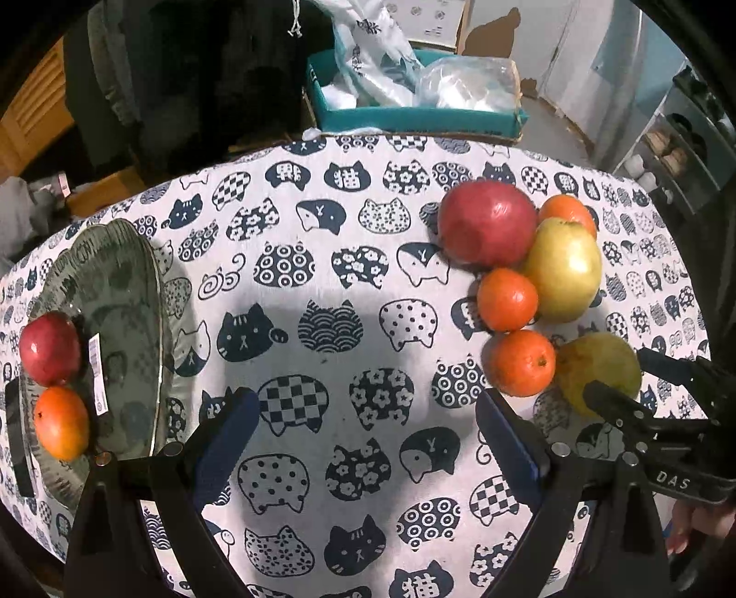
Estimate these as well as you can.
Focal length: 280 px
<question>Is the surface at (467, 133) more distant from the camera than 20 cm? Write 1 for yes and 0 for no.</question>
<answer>1</answer>
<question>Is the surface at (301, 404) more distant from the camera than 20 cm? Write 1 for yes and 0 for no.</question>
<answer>0</answer>
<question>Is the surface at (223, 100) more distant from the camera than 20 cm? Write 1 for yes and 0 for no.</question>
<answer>1</answer>
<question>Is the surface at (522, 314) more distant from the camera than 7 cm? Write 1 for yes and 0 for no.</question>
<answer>1</answer>
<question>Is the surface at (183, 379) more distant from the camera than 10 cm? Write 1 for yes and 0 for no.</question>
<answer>1</answer>
